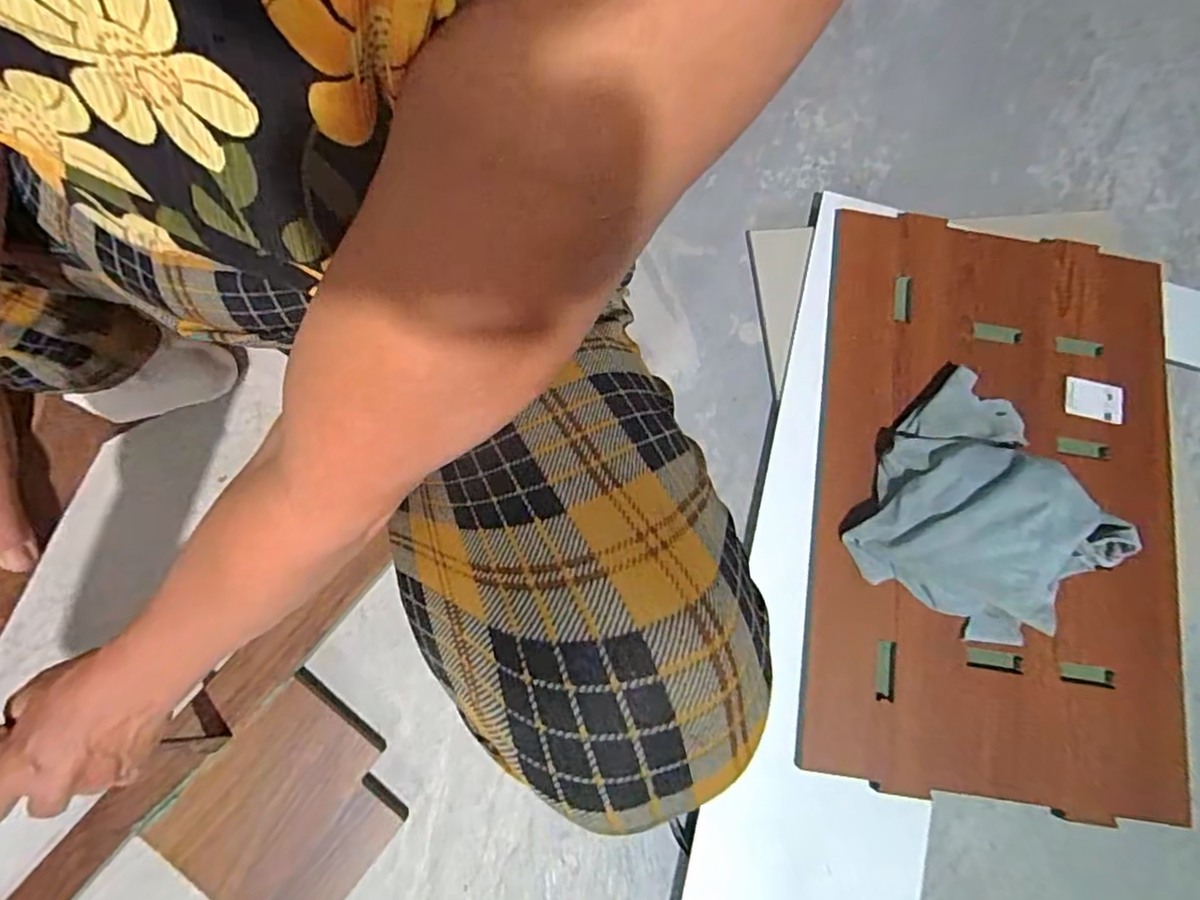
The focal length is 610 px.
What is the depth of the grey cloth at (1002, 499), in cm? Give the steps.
Edge pixels: (874, 447), (1056, 629)
Physical size ≈ 23.2 cm
Size in the image = √((1056 - 874)² + (629 - 447)²) = 257 px
Depth = focal length · physical size / size in the image = 610 · 23.2 / 257 = 55.1 cm
